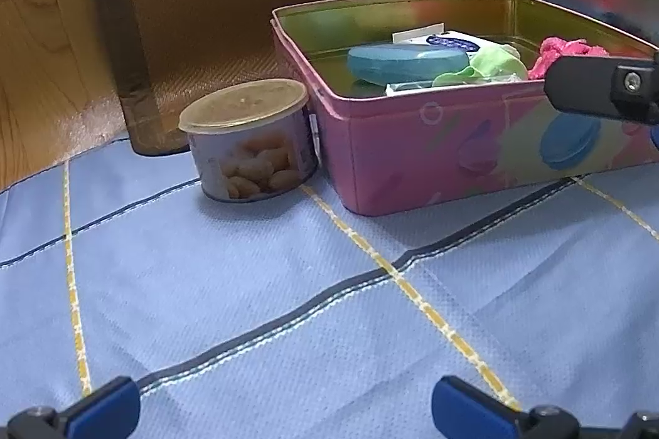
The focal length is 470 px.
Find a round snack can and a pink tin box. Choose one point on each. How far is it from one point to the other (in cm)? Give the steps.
Round snack can: pixel (250, 134), depth ≈ 25.8 cm
Pink tin box: pixel (393, 153), depth ≈ 22.8 cm
Difference across the image ≈ 7.7 cm
Depth difference = 25.8 - 22.8 = 3.0 cm
Straight-line distance = √(difference across the image² + depth difference²) = √(7.7² + 3.0²) = 8.3 cm
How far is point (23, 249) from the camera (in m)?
0.30
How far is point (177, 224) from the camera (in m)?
0.28
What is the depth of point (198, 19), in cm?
44.7
